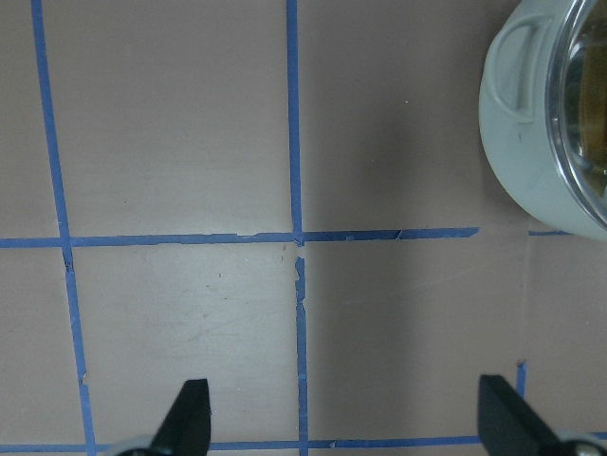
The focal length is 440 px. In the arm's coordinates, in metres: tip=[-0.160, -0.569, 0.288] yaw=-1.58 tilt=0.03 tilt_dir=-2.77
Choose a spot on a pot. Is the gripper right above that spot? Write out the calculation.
Pot: at (531, 142)
Where the gripper would land: (317, 245)
Offset right in the picture ≈ 0.161 m
Offset up in the picture ≈ 0.094 m
Picture right, in the arm's axes = (cos(yaw), sin(yaw)) = (cos(-1.58), sin(-1.58)) = (-0.009, -1.000)
Picture up, in the arm's axes = (-sin(yaw), cos(yaw)) = (1.000, -0.009)
Move = offset right × picture right + offset up × picture up = 0.161 × (-0.009, -1.000) + 0.094 × (1.000, -0.009) = (0.093, -0.162) m
New position = tip + move = (-0.160, -0.569) + (0.093, -0.162) = (-0.067, -0.731) m
Length of the move = √(0.093² + (-0.162)²) = 0.187 m
Lined up (within 0.02 m)? 0.187 ≥ 0.02, so no
